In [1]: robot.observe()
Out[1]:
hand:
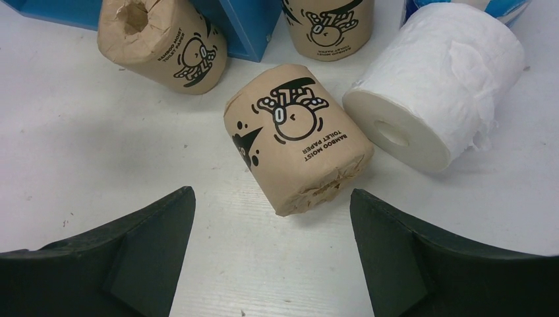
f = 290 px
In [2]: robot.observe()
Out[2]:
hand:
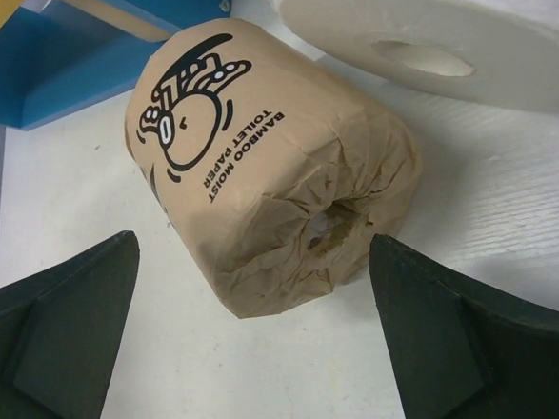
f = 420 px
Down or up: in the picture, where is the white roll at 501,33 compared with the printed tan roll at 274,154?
up

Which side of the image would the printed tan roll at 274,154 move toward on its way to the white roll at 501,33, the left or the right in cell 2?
right

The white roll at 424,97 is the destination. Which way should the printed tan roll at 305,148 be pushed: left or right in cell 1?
right

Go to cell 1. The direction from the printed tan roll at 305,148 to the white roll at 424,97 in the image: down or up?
up

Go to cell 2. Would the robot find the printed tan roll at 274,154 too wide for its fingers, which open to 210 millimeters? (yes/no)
no

